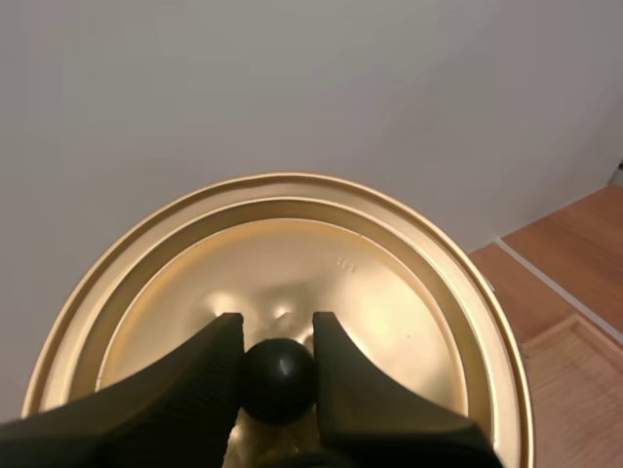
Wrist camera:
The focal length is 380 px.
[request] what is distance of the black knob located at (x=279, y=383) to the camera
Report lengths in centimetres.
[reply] About 11.0 centimetres from the camera.
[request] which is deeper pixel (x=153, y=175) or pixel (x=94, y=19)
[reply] The more distant is pixel (x=153, y=175).
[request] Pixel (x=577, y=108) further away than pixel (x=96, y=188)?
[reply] yes
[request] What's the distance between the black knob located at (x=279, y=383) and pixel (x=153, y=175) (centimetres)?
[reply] Around 20.1 centimetres, point to point.
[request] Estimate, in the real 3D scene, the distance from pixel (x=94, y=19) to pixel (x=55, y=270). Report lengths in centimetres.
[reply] Around 17.7 centimetres, point to point.
